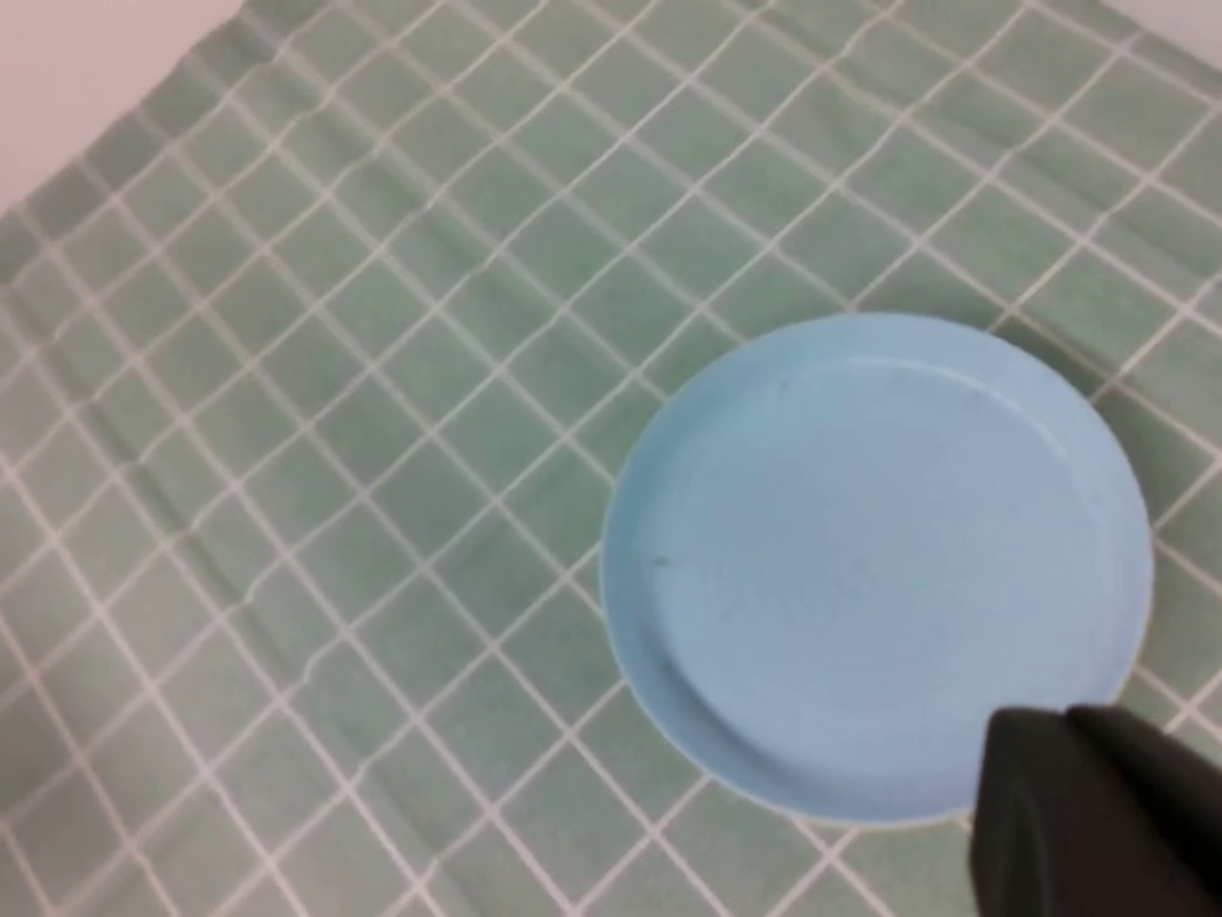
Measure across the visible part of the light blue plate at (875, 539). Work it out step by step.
True span ≈ 19.7 cm
Edges: (657, 724), (1083, 401)
Span in pixels = √((1083 − 657)² + (724 − 401)²) = 535 px
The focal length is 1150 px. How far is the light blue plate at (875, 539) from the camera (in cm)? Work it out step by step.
Distance = focal length × true span ÷ span in pixels = 1150 × 19.7 ÷ 535 = 42.3 cm
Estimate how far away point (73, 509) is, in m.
0.55
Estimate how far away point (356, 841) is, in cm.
45.2
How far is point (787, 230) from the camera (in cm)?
50.5
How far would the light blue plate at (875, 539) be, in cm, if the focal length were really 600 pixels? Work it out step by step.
Distance = focal length × true span ÷ span in pixels = 600 × 19.7 ÷ 535 = 22.1 cm
